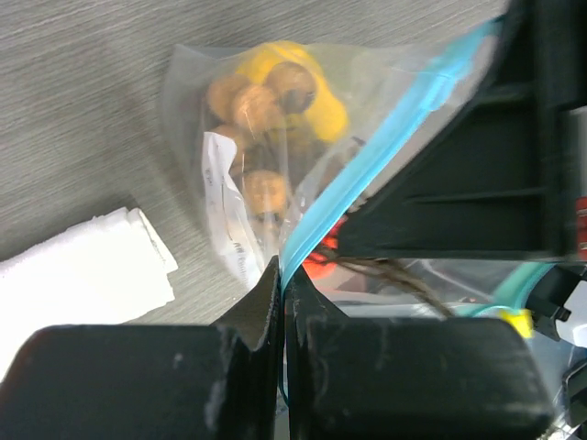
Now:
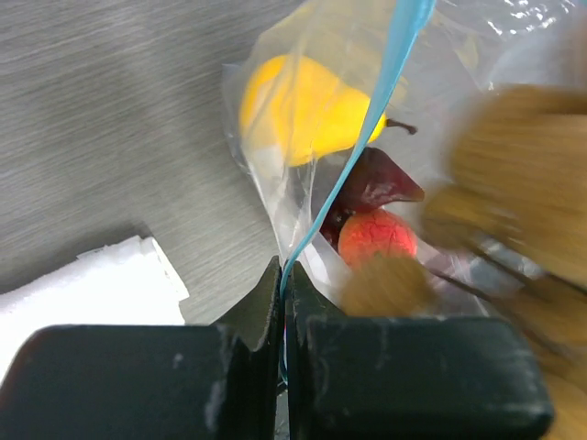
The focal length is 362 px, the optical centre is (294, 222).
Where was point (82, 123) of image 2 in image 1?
[67, 99]
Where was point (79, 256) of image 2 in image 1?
[69, 228]
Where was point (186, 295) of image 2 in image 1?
[175, 267]
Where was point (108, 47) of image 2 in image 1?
[90, 25]
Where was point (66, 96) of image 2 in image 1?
[51, 73]
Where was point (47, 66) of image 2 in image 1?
[31, 44]
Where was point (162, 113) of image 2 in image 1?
[145, 89]
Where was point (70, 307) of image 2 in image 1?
[59, 271]
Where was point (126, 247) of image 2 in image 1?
[113, 216]
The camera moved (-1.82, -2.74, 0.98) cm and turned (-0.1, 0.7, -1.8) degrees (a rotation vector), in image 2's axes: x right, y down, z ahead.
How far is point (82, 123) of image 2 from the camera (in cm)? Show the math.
Match in image 1: (67, 99)
Lens distortion: small
Corrected for the turn = (67, 99) rotated by (0.1, -0.7, 1.8) degrees = (65, 90)
Shift in y = 90 - 123 = -33 px
Pixels from centre = 90 - 222 = -132 px
Depth = (focal length * move down - pixels from centre * move ahead) / shift = (362 * (-2.74) - (-132) * 0.98) / (-33) = (-991.88 - (-129.36)) / (-33) = -862.52 / (-33) = 26.1 cm
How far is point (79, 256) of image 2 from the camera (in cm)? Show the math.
Match in image 1: (69, 228)
Lens distortion: small
Corrected for the turn = (69, 228) rotated by (0.1, -0.7, 1.8) degrees = (63, 220)
Shift in y = 220 - 256 = -36 px
Pixels from centre = 220 - 222 = -2 px
Depth = (focal length * move down - pixels from centre * move ahead) / shift = (362 * (-2.74) - (-2) * 0.98) / (-36) = (-991.88 - (-1.96)) / (-36) = -989.92 / (-36) = 27.5 cm
